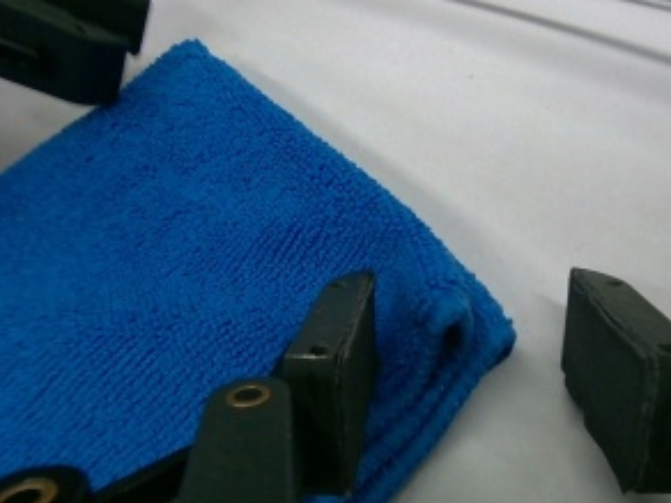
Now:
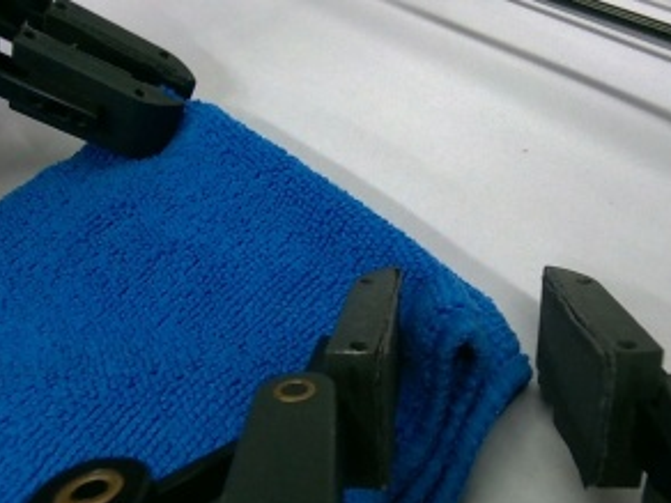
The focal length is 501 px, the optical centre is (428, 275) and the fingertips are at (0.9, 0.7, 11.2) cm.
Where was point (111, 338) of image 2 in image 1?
[122, 282]
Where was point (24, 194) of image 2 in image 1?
[48, 147]
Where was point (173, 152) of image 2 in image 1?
[180, 103]
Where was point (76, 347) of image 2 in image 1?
[90, 288]
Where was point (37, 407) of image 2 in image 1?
[47, 334]
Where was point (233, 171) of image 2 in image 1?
[239, 127]
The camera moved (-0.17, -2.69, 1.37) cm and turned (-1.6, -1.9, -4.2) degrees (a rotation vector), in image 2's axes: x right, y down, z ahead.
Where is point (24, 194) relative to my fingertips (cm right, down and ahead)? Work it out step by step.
Same point in image 1: (48, 147)
Lens distortion: small
Without the rotation = (48, 147) rotated by (1.6, 1.9, 4.2) degrees = (81, 109)
Disparity in y = 109 - 194 = -85 px
Pixels from centre = 109 - 275 = -166 px
Depth = (focal length * move down - pixels from centre * move ahead) / disparity = (501 * (-2.69) - (-166) * 1.37) / (-85) = (-1347.69 - (-227.42)) / (-85) = -1120.27 / (-85) = 13.2 cm
Right of the camera ≈ -10.8 cm
Down from the camera ≈ -2.2 cm
Offset = (right, down, depth) - fingertips = (-10.8, -2.2, 13.2) - (0.9, 0.7, 11.2) = (-11.7, -2.9, 2.0) cm
Would closing now pinch that exact spot? no
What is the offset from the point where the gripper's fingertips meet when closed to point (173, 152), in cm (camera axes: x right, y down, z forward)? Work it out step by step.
Same point in image 1: (180, 103)
Lens distortion: small
Without the rotation = (180, 103) rotated by (1.6, 1.9, 4.2) degrees = (211, 73)
Disparity in y = 73 - 152 = -79 px
Pixels from centre = 73 - 275 = -202 px
Depth = (focal length * move down - pixels from centre * move ahead) / disparity = (501 * (-2.69) - (-202) * 1.37) / (-79) = (-1347.69 - (-276.74)) / (-79) = -1070.95 / (-79) = 13.6 cm
Right of the camera = (x - centre x) * depth / focal length = (173 - 428) * 13.6 / 501 = -6.9 cm
Down from the camera = (y - centre y) * depth / focal length = (152 - 275) * 13.6 / 501 = -3.3 cm
Offset = (right, down, depth) - fingertips = (-6.9, -3.3, 13.6) - (0.9, 0.7, 11.2) = (-7.8, -4.0, 2.4) cm
Would closing now pinch that exact spot? no
